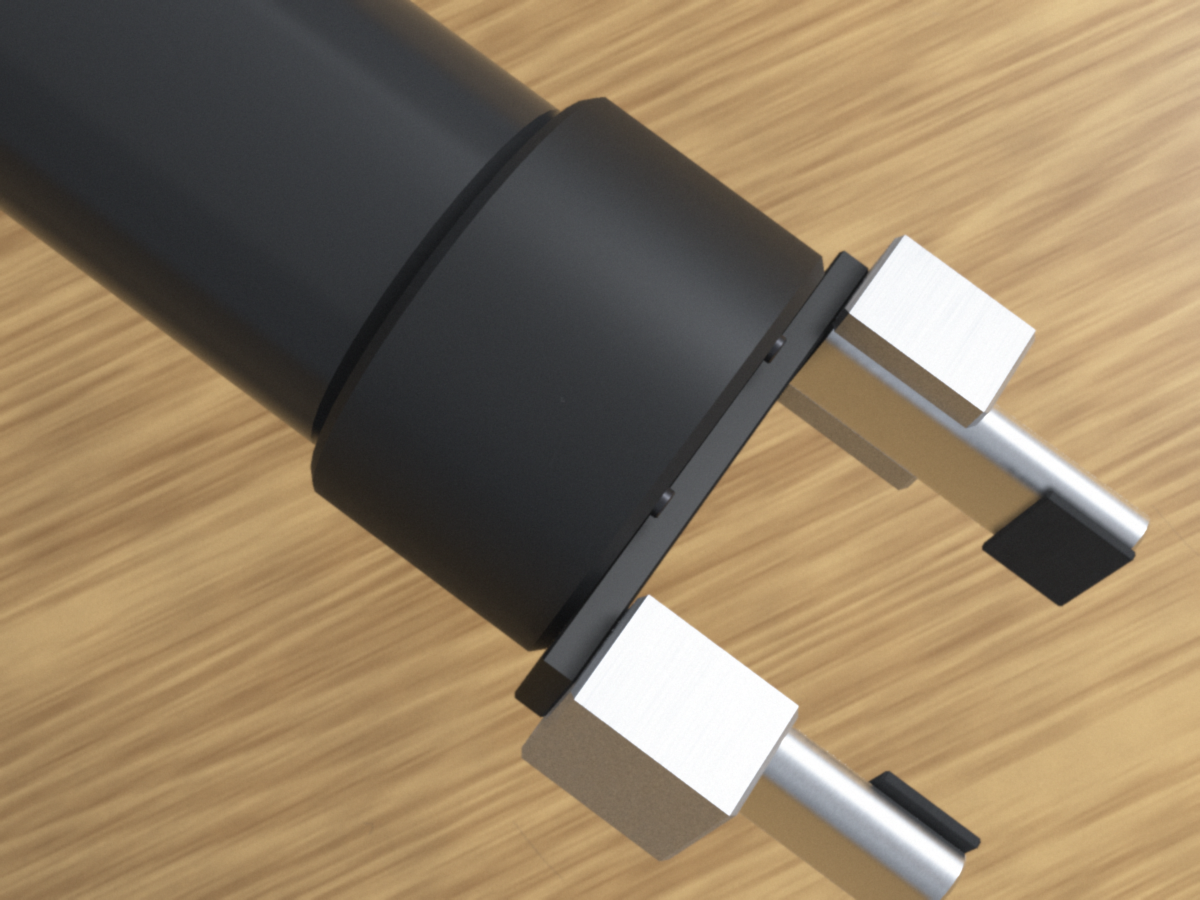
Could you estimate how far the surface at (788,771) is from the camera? 252 mm
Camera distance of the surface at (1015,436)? 285 mm
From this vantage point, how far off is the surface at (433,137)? 253 mm
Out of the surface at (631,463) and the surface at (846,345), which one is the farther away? the surface at (846,345)
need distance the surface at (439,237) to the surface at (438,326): 15 mm
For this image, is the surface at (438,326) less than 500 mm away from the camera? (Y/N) Y
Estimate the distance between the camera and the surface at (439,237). 251 mm
